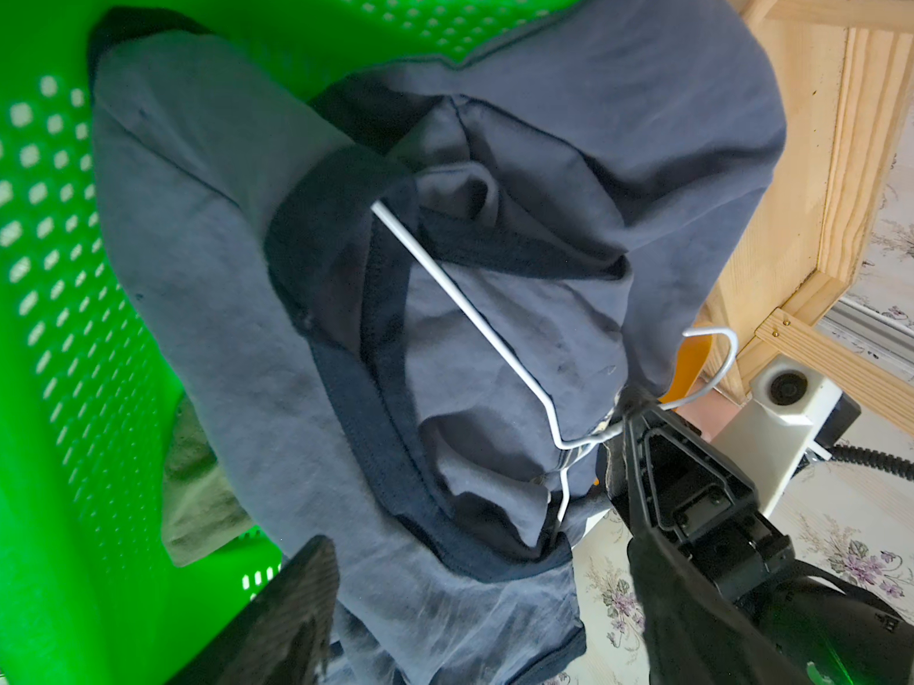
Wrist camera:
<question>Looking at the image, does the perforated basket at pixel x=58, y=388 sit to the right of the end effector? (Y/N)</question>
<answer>N</answer>
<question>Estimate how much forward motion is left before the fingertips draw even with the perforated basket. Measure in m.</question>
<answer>About 0.017 metres, forward only.</answer>
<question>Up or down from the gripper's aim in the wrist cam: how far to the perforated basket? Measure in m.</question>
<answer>0.033 metres up.</answer>
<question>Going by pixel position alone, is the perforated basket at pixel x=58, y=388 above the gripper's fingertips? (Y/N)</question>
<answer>Y.</answer>
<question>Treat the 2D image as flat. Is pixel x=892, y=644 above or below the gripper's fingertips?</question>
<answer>Pixel x=892, y=644 appears below the gripper's fingertips in the 2D image.</answer>
